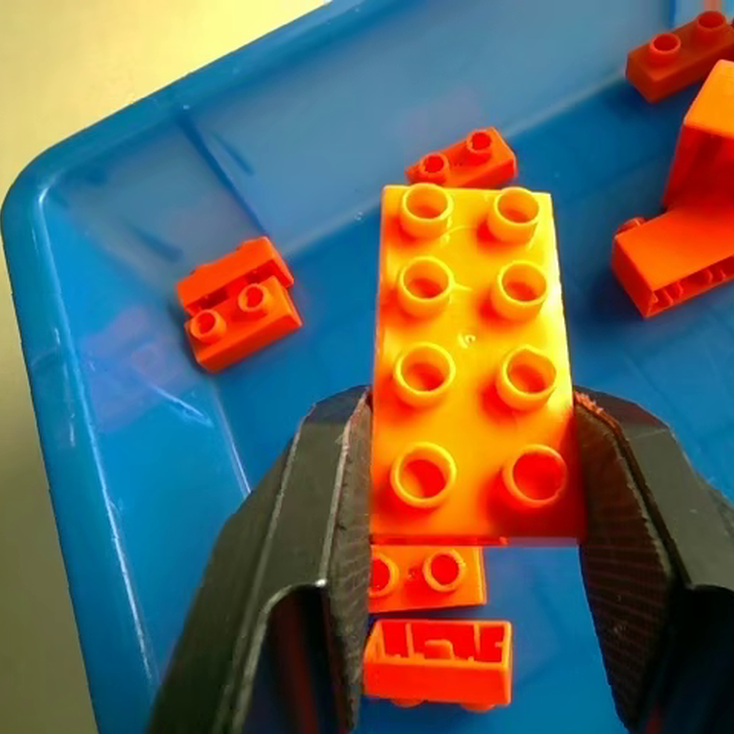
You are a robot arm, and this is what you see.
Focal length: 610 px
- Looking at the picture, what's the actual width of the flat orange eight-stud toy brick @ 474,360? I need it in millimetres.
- About 30 mm
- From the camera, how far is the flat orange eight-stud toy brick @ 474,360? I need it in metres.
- About 0.094 m
